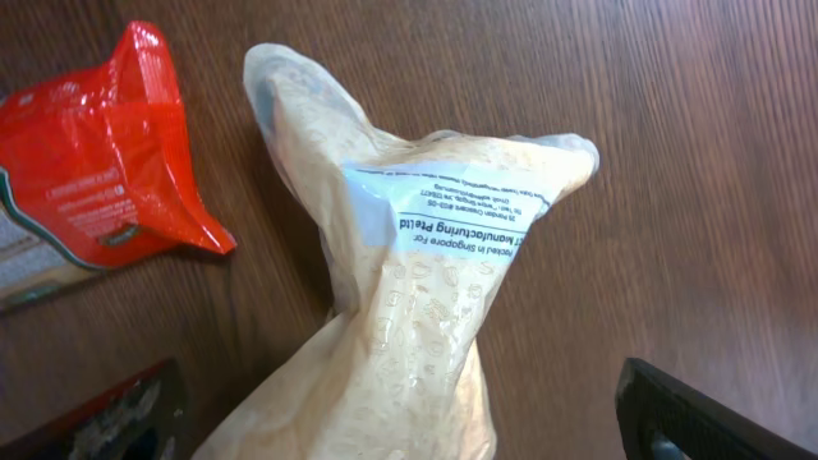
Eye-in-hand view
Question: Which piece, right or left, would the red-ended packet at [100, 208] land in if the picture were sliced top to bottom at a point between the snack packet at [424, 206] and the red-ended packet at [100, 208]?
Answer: left

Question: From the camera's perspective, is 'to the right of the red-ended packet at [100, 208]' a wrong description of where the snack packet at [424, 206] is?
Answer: no

